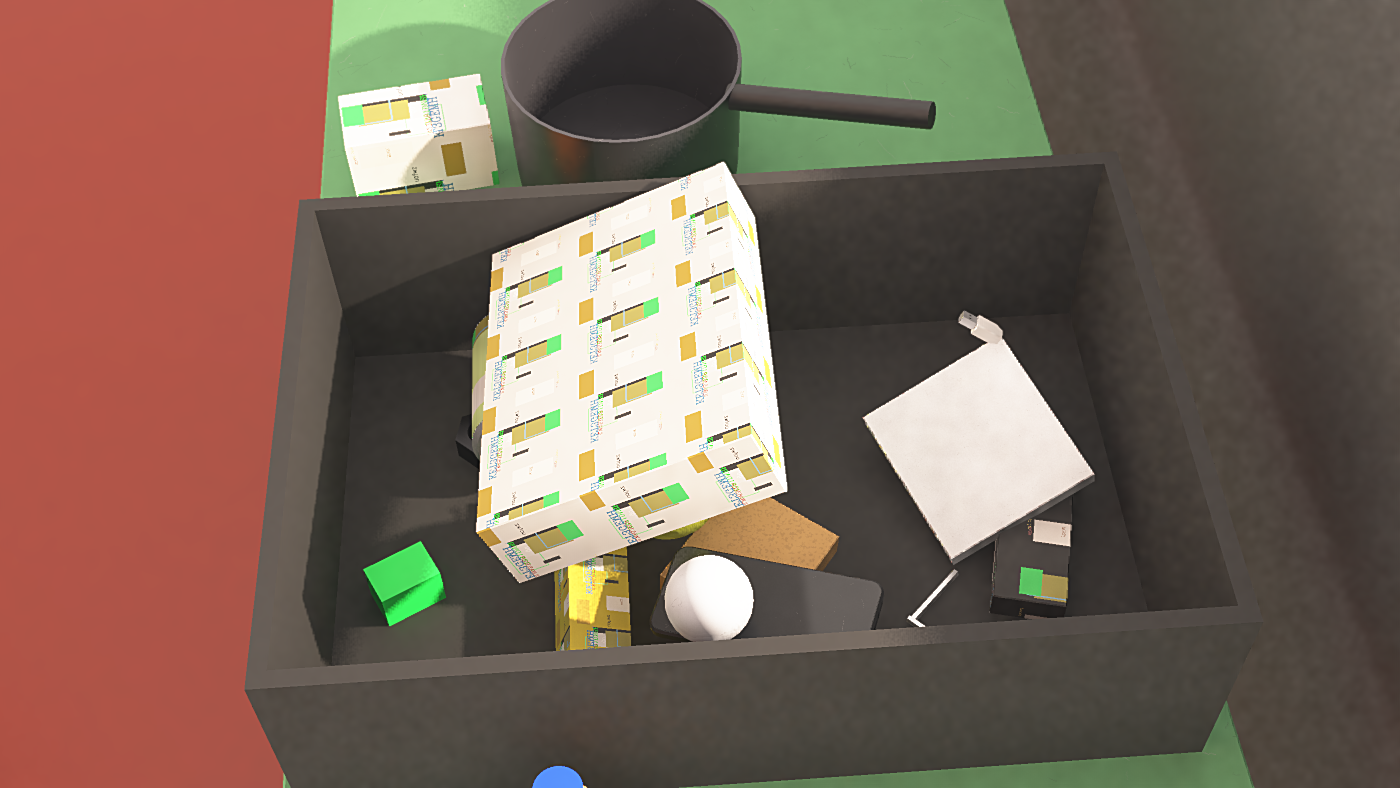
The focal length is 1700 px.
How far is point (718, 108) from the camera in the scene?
1.37 m

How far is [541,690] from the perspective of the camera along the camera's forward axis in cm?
101.3

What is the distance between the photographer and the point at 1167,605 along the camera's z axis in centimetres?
115.6

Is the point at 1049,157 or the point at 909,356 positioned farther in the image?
the point at 909,356

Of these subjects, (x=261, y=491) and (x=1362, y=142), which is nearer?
(x=1362, y=142)

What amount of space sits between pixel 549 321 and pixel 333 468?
205mm

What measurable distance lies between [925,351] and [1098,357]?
0.14 metres

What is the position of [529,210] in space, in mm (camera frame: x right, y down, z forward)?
(-125, -134, 1243)

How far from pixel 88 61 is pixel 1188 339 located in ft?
6.41

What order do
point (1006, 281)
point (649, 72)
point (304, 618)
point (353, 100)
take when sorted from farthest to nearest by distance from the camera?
point (649, 72) > point (353, 100) > point (1006, 281) > point (304, 618)

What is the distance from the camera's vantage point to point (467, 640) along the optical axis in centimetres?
119.8

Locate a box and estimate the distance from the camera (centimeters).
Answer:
(419, 138), 142.1 centimeters

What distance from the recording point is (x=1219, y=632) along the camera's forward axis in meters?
1.01

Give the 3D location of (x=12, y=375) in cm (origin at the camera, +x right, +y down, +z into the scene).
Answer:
(-95.4, -2.6, 235.7)

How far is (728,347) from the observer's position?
3.522ft

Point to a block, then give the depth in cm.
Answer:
[405, 583], 118.9 cm

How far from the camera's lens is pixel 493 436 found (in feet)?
3.66

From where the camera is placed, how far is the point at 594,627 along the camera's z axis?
1.15m

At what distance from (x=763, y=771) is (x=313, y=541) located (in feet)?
1.12
